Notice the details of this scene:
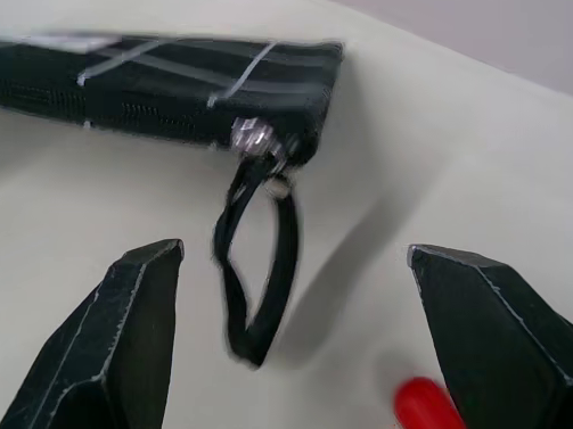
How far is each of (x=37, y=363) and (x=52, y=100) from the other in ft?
0.32

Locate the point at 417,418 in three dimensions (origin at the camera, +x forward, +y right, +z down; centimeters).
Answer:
(12.9, 3.6, 5.7)

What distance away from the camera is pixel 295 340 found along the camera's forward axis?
0.505 feet

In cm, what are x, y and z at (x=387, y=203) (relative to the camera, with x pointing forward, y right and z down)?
(18.4, 4.1, -0.5)

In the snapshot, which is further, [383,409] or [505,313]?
[383,409]

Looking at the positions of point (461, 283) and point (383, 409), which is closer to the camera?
point (461, 283)

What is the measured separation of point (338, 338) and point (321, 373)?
0.01 meters

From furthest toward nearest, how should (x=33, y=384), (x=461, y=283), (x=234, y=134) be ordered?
(x=234, y=134), (x=461, y=283), (x=33, y=384)

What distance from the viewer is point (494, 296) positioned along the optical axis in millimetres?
72

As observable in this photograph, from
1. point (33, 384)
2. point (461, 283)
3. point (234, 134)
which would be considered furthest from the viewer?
point (234, 134)

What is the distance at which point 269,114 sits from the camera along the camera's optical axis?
118 millimetres

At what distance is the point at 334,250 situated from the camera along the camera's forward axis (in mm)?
172

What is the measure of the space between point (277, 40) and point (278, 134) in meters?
0.15

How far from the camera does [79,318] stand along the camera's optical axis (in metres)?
0.06

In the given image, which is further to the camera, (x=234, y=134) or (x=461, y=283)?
(x=234, y=134)

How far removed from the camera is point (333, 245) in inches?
6.83

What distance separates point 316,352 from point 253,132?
3.11 inches

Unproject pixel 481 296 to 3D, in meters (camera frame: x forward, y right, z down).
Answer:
(0.075, 0.032, 0.013)

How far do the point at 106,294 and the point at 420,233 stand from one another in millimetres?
134

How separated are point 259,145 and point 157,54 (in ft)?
0.25

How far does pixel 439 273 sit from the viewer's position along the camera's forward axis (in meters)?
0.09

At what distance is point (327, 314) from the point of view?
16.0 centimetres

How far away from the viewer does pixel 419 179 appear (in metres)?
0.19
